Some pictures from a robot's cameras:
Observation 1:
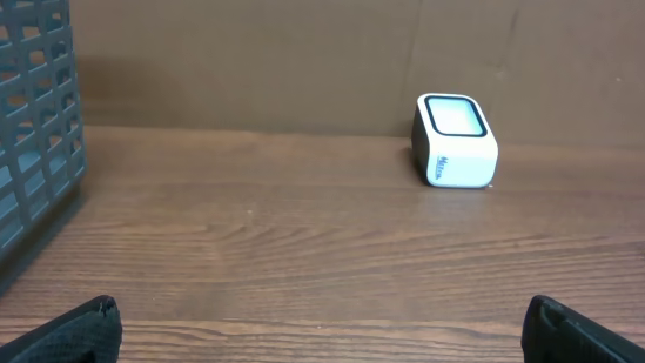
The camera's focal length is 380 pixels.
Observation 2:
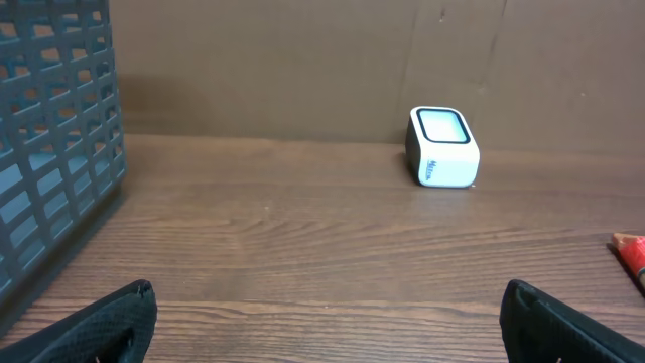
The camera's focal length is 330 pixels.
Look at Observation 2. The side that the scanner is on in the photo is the right.
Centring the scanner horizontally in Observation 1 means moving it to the left.
